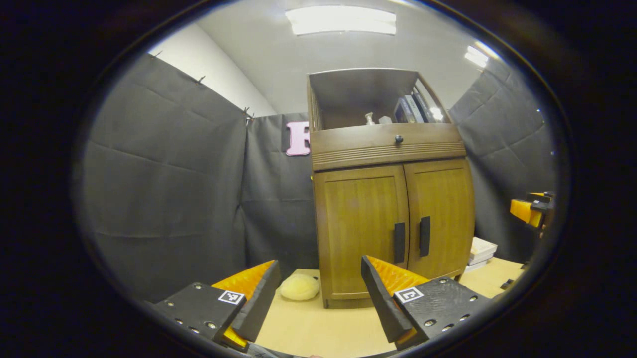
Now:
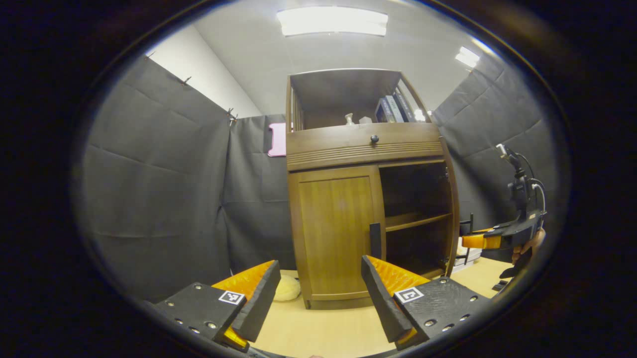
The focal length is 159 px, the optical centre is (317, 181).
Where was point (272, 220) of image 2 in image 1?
[290, 220]
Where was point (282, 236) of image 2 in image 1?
[300, 235]
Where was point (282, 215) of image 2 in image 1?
[301, 215]
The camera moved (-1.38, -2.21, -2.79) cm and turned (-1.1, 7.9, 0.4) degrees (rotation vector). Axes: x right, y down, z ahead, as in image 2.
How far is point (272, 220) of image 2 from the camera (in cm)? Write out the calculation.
In image 1: (290, 220)
Lens distortion: too large to triangulate
Depth: about 97.8 cm
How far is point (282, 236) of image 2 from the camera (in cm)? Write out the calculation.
In image 1: (300, 235)
Lens distortion: too large to triangulate
Depth: about 96.7 cm
